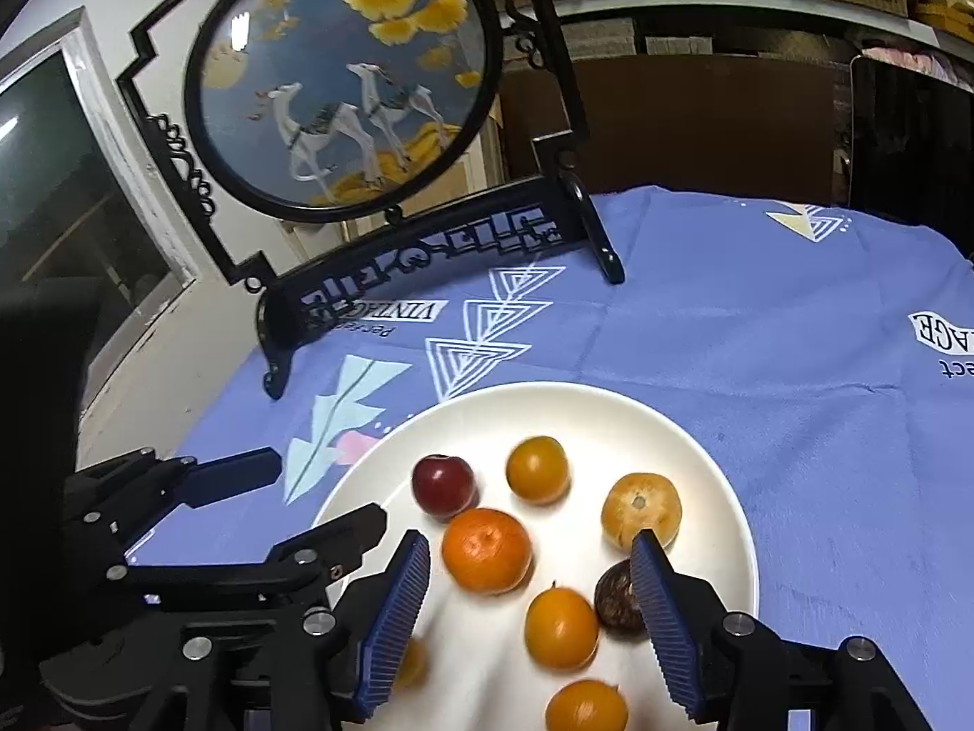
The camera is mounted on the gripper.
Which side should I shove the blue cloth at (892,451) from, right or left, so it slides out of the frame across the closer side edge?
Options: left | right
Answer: left
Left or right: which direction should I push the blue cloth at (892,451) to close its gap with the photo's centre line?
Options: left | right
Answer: left
